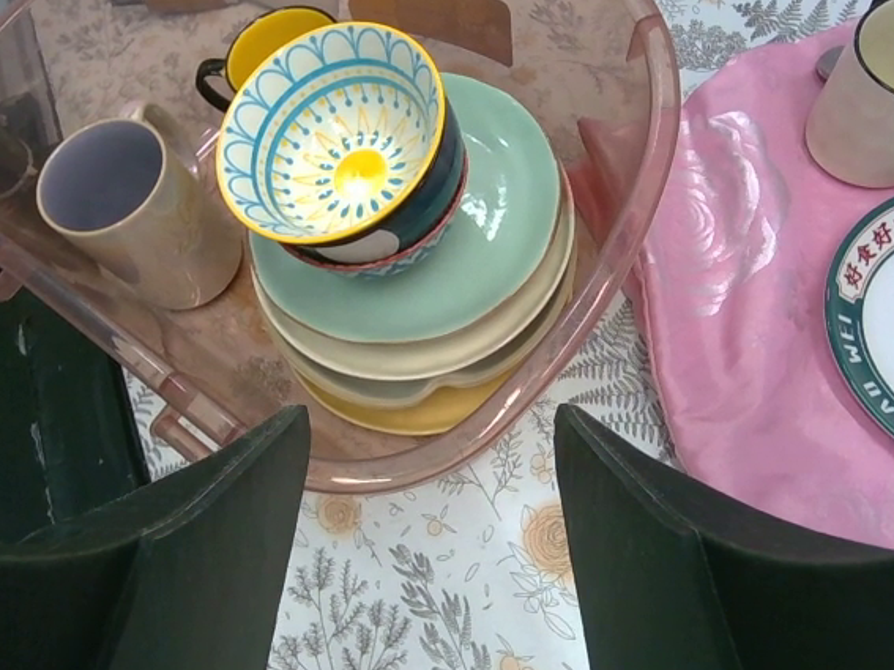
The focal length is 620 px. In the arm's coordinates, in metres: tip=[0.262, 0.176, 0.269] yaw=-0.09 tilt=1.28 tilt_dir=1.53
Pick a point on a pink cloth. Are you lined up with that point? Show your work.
Pink cloth: pixel (770, 428)
Where the gripper would land if lowered vertically: (494, 532)
Gap right in the image ≈ 0.164 m
Gap up in the image ≈ 0.054 m
Image right, in the arm's axes = (cos(yaw), sin(yaw)) = (cos(-0.09), sin(-0.09)) = (0.996, -0.090)
Image up, in the arm's axes = (-sin(yaw), cos(yaw)) = (0.090, 0.996)
Move = gap right × image right + gap up × image up = 0.164 × (0.996, -0.090) + 0.054 × (0.090, 0.996) = (0.168, 0.039) m
New position = tip + move = (0.262, 0.176) + (0.168, 0.039) = (0.430, 0.215) m
Distance to move = √(0.168² + 0.039²) = 0.172 m
Lined up (within 0.02 m)? 0.172 ≥ 0.02, so no
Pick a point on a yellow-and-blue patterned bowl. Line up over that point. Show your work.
Yellow-and-blue patterned bowl: pixel (331, 130)
Where the gripper would land if lowered vertically: (494, 532)
Gap right in the image ≈ -0.077 m
Gap up in the image ≈ 0.206 m
Image right, in the arm's axes = (cos(yaw), sin(yaw)) = (cos(-0.09), sin(-0.09)) = (0.996, -0.090)
Image up, in the arm's axes = (-sin(yaw), cos(yaw)) = (0.090, 0.996)
Move = gap right × image right + gap up × image up = -0.077 × (0.996, -0.090) + 0.206 × (0.090, 0.996) = (-0.058, 0.212) m
New position = tip + move = (0.262, 0.176) + (-0.058, 0.212) = (0.204, 0.388) m
Distance to move = √((-0.058)² + 0.212²) = 0.220 m
Lined up before the move (within 0.02 m)? 0.220 ≥ 0.02, so no
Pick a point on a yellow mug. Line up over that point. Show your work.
Yellow mug: pixel (271, 30)
Where the gripper would land if lowered vertically: (494, 532)
Gap right in the image ≈ -0.145 m
Gap up in the image ≈ 0.343 m
Image right, in the arm's axes = (cos(yaw), sin(yaw)) = (cos(-0.09), sin(-0.09)) = (0.996, -0.090)
Image up, in the arm's axes = (-sin(yaw), cos(yaw)) = (0.090, 0.996)
Move = gap right × image right + gap up × image up = -0.145 × (0.996, -0.090) + 0.343 × (0.090, 0.996) = (-0.114, 0.355) m
New position = tip + move = (0.262, 0.176) + (-0.114, 0.355) = (0.148, 0.531) m
Distance to move = √((-0.114)² + 0.355²) = 0.373 m
Lined up before the move (within 0.02 m)? 0.373 ≥ 0.02, so no
